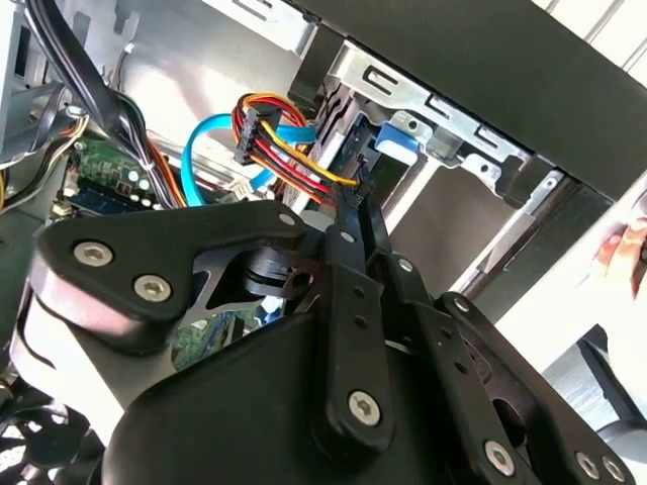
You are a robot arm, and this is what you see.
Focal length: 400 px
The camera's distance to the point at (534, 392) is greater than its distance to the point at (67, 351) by two centimetres.
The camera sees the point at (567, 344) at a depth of forty-three centimetres.
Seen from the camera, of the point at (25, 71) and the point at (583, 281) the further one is the point at (583, 281).
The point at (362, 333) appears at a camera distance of eight centimetres.
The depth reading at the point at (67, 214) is thirty-one centimetres.
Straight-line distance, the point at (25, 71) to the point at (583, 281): fifty centimetres.
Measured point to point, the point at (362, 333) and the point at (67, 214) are thirty-one centimetres apart.
